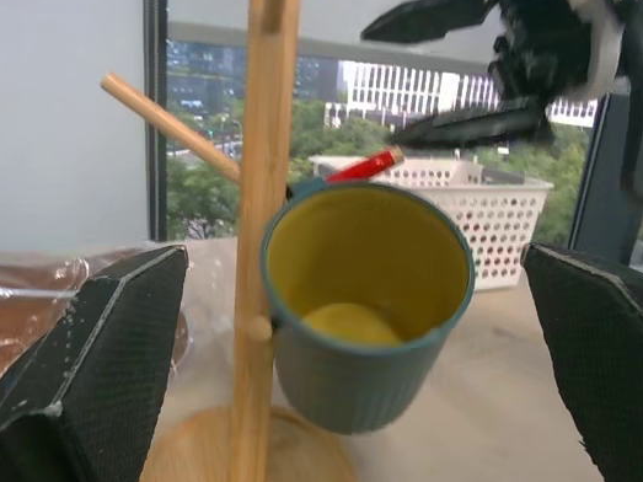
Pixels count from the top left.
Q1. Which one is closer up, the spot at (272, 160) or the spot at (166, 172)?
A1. the spot at (272, 160)

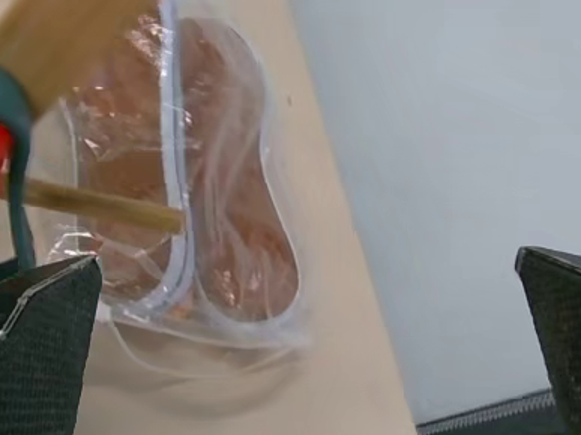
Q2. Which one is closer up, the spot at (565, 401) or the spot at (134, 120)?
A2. the spot at (565, 401)

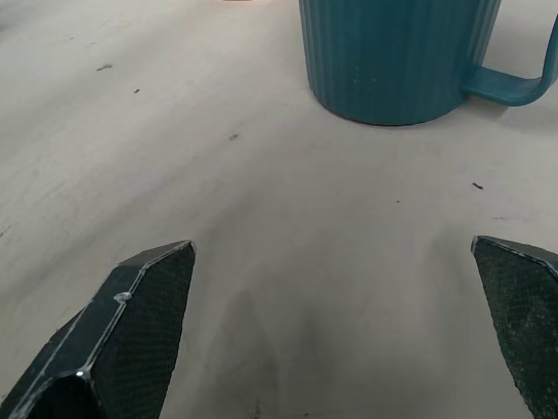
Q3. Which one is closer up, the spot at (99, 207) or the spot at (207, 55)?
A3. the spot at (99, 207)

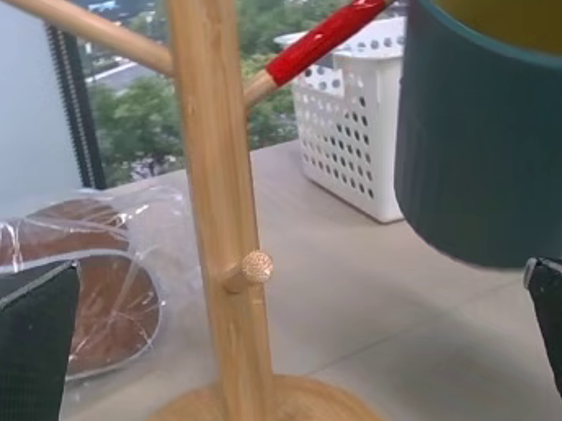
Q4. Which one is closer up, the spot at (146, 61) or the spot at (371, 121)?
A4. the spot at (146, 61)

